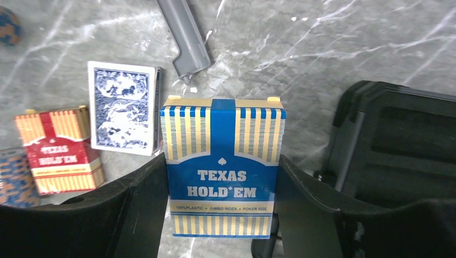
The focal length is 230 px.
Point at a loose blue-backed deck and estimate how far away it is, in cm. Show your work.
Pixel: (122, 108)
Opposite edges: (123, 152), (125, 64)
Size in the image = sqrt((125 - 123)^2 + (152 - 64)^2) = 88 px
Physical size: about 8.9 cm
Depth = focal length * physical size / size in the image = 230 * 8.9 / 88 = 23.3 cm
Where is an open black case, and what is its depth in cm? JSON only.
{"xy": [398, 145], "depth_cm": 22.3}
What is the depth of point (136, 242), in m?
0.090
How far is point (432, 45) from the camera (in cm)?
22.9
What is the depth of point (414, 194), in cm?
23.3
